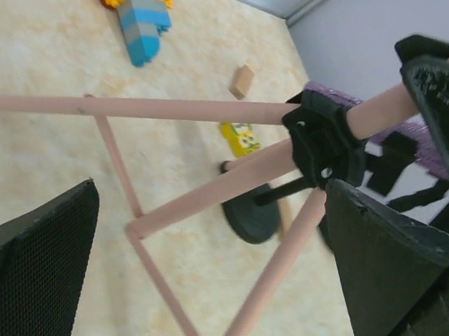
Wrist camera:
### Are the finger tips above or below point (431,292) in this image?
The finger tips appear above point (431,292) in the image.

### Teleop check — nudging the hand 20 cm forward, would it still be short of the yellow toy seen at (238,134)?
yes

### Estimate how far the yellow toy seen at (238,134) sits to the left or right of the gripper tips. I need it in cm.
3.9 cm to the right, roughly.

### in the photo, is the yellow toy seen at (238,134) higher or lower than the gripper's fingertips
The yellow toy seen at (238,134) is higher in the photo.

